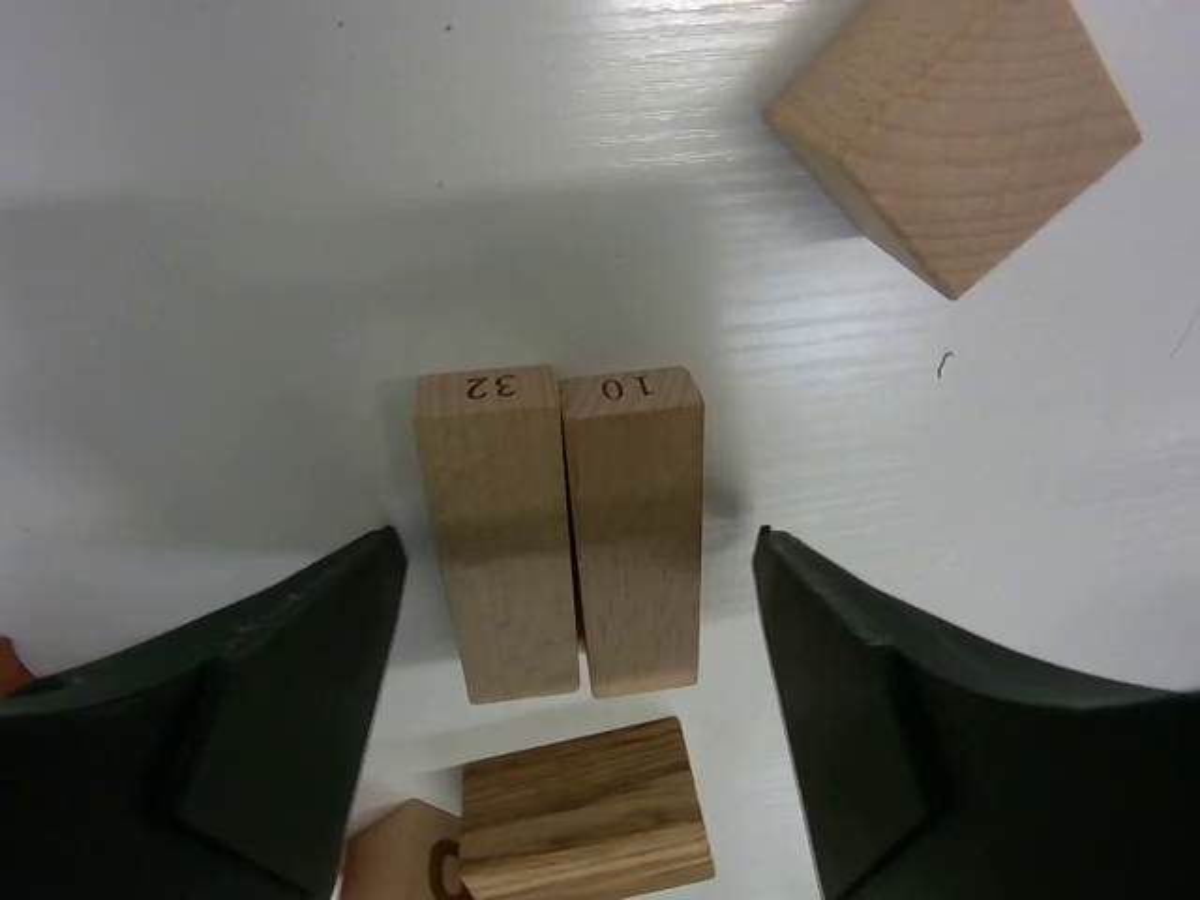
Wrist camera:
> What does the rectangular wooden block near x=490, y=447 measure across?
24 mm
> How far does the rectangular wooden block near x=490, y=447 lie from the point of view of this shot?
125 mm
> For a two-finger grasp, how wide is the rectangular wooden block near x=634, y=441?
24 mm
